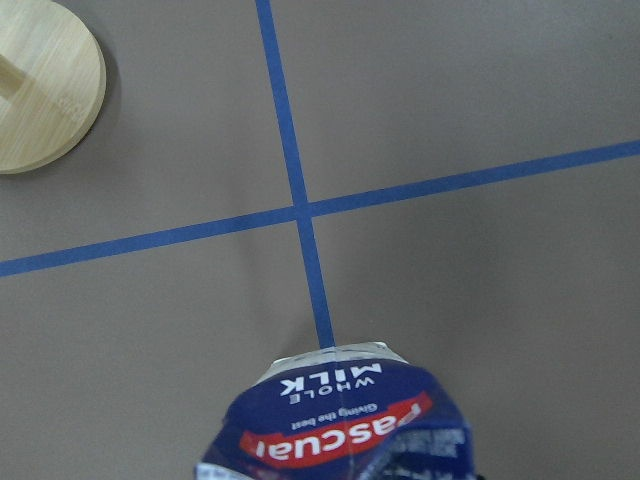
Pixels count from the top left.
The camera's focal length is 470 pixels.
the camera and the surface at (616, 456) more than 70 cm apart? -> no
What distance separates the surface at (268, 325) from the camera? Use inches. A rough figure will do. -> about 12 in
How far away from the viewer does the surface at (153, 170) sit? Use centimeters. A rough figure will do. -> about 31 cm
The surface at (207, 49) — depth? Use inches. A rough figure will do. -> about 13 in
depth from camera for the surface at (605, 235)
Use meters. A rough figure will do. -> about 0.30 m
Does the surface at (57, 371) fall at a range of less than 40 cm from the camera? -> yes
